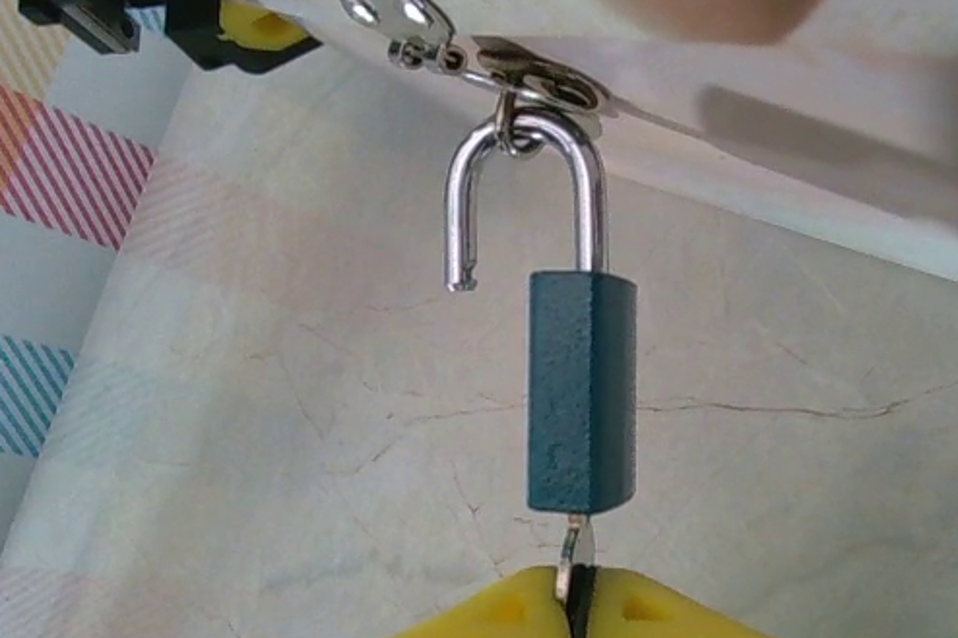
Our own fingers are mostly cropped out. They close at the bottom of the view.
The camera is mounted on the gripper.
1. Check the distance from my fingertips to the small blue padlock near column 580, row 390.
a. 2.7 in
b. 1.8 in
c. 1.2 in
c.
